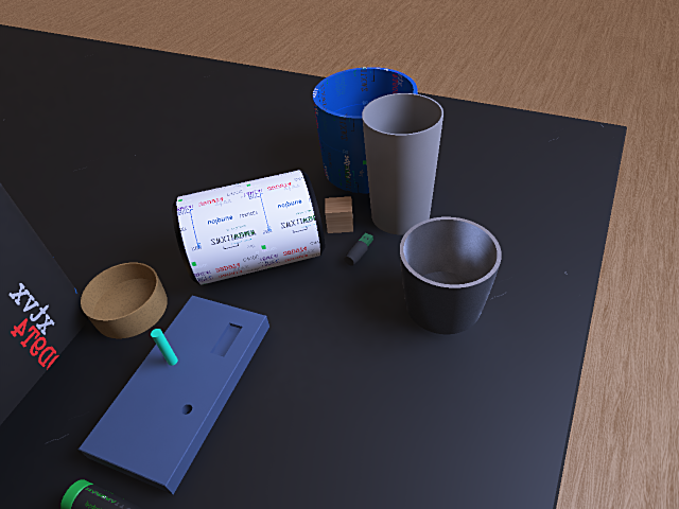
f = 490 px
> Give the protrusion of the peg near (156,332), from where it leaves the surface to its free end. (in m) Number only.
0.035
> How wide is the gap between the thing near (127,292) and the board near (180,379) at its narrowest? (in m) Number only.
0.022
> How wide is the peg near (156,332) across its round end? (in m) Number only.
0.007
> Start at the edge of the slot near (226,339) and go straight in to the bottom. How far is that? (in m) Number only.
0.004
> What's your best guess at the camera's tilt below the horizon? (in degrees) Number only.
46
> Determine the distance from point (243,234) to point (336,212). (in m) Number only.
0.096
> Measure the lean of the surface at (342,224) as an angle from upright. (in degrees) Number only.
0
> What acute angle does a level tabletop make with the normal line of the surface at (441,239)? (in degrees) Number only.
5
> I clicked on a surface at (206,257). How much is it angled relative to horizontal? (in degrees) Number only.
73
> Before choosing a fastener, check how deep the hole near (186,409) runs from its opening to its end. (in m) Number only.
0.008
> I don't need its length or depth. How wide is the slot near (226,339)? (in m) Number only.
0.012
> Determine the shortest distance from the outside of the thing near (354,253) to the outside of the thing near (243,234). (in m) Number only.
0.019
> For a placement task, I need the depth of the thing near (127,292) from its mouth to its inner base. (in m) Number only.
0.018
